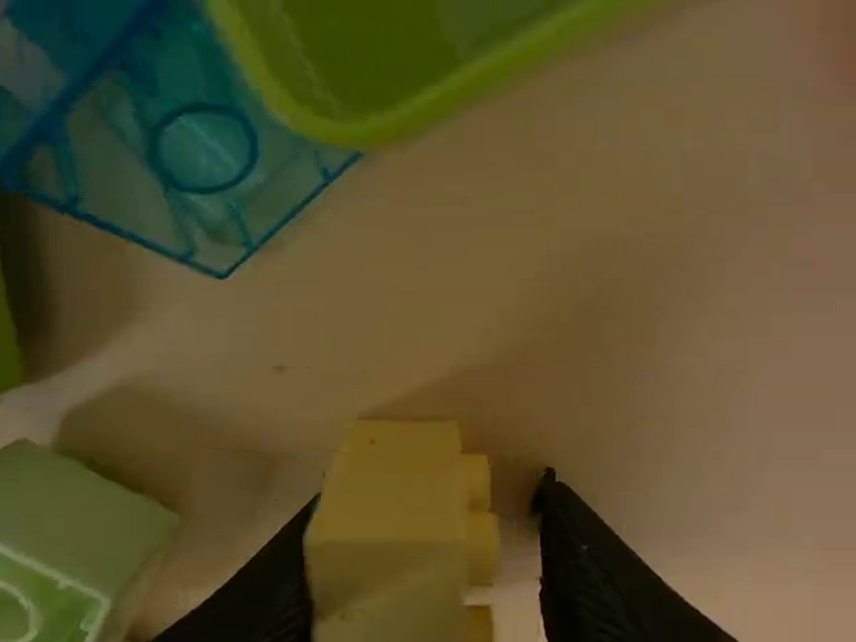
**Question:** Is the pale green brick at (80, 528) rightward of where the gripper currently is? Write 1 for yes and 0 for no.
**Answer:** 0

**Question:** What distance is the yellow brick at (389, 528) from the robot's fingertips? Give it in inches. Reply in plain English.
**Answer:** About 1.3 in straight-line.

